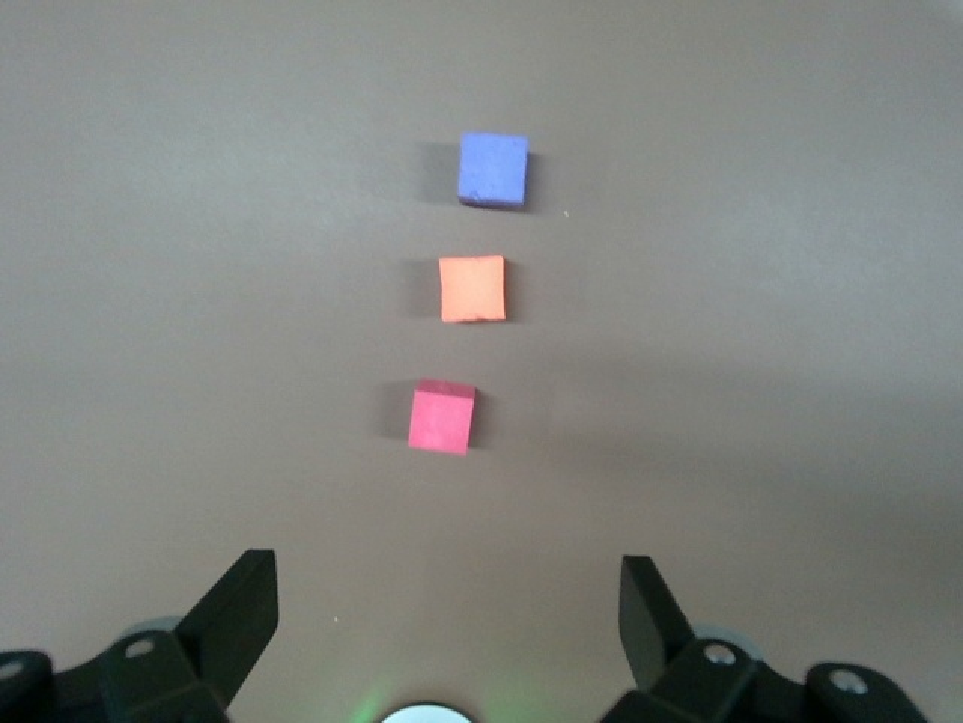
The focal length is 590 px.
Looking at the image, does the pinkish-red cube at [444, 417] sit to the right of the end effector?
No
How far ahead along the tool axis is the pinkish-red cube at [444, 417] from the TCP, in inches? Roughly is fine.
Approx. 17 inches
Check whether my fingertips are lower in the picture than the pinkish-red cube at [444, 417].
Yes
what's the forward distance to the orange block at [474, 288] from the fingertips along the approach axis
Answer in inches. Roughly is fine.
Approx. 16 inches
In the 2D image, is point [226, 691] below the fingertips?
Yes
